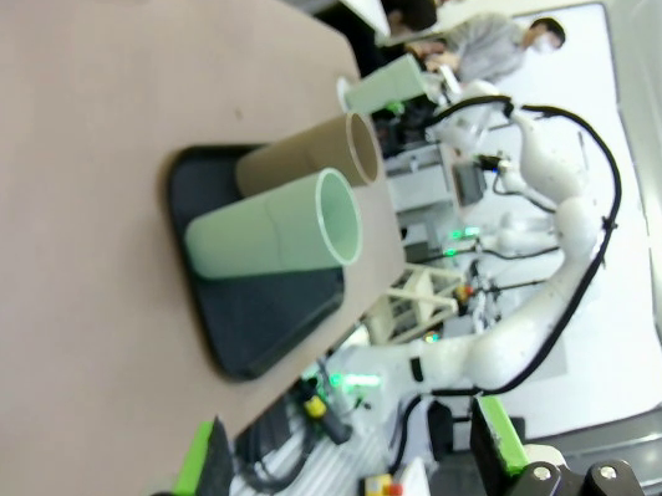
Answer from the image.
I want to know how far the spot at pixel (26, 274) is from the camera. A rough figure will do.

0.28 m.

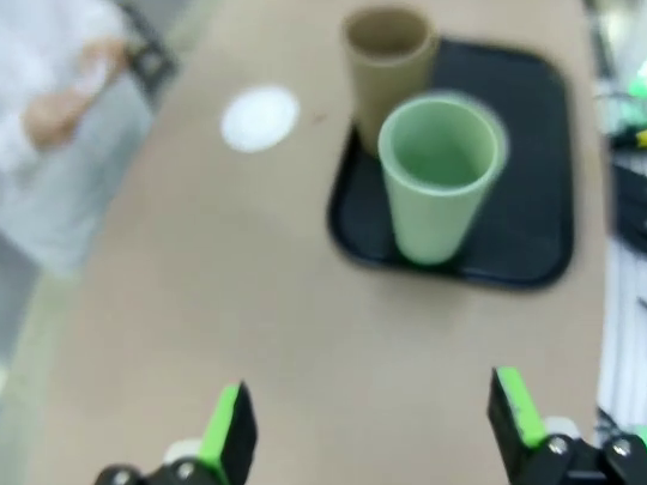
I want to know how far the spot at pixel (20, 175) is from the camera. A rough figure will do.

0.48 m.

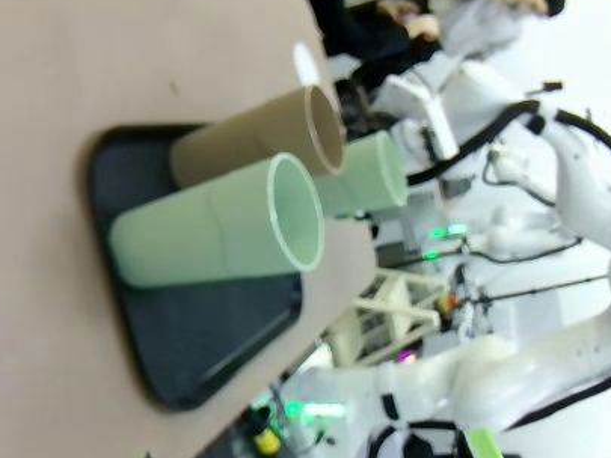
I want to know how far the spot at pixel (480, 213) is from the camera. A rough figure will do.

2.83 m.

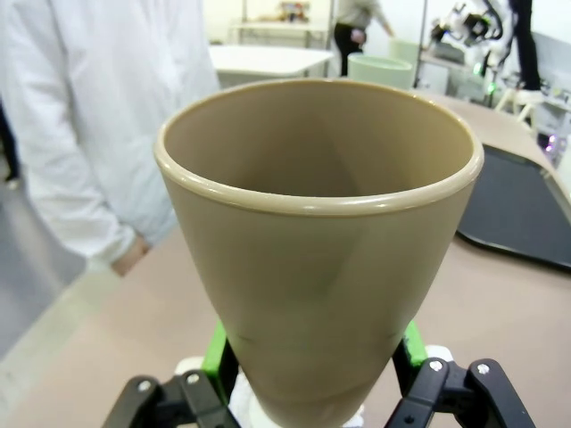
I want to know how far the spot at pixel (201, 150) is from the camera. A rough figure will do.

0.09 m.

